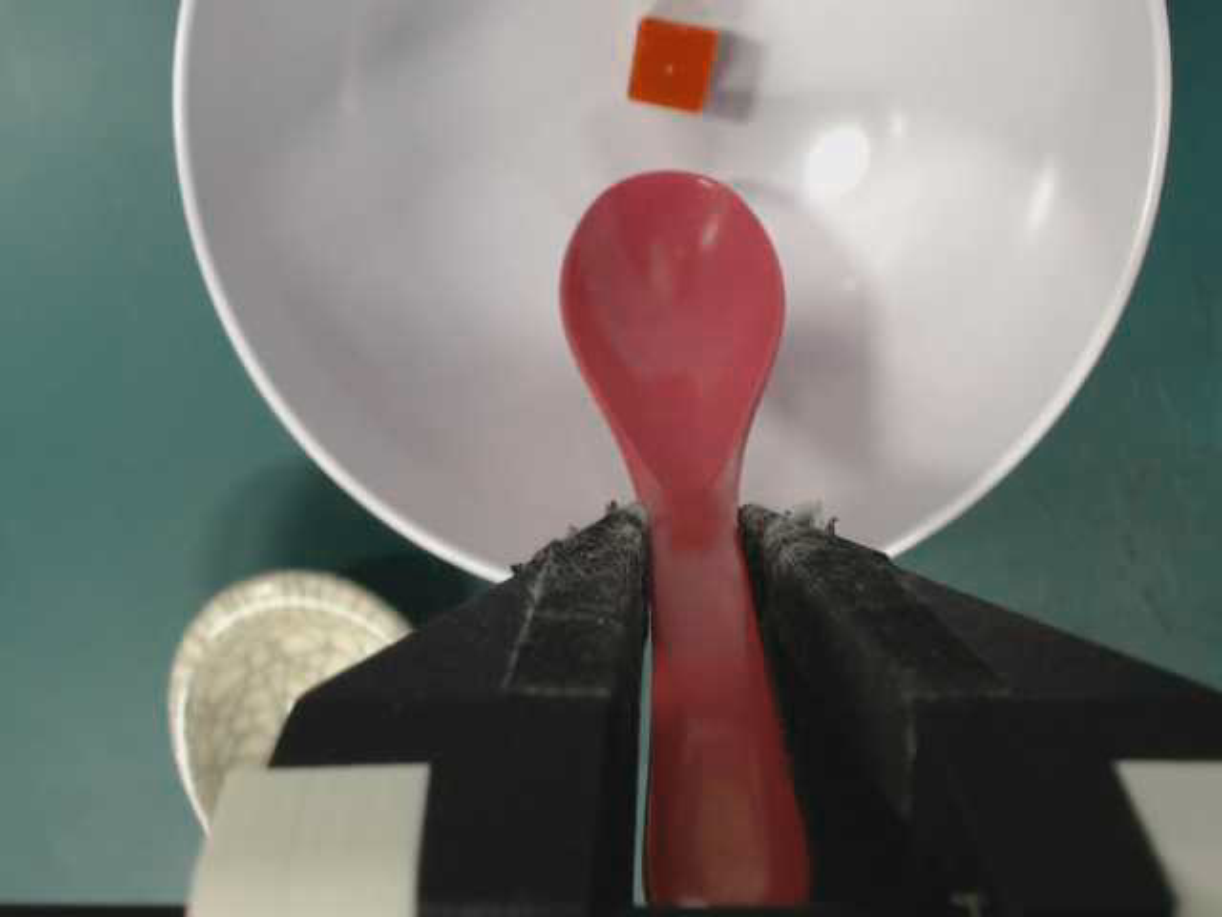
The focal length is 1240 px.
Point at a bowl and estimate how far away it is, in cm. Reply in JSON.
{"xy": [948, 161], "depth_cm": 22.8}
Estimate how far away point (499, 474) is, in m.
0.232
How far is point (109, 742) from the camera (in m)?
0.308
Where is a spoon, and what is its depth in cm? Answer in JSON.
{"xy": [697, 358], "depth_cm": 16.9}
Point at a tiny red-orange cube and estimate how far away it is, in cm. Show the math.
Position in the image: (676, 56)
Edges: (634, 57), (711, 72)
Span in pixels = sqrt((711 - 634)^2 + (72 - 57)^2) = 78 px
Real span: about 1.5 cm
Depth = focal length * real span / span in pixels = 1240 * 1.5 / 78 = 23.8 cm
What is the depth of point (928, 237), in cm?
23.1
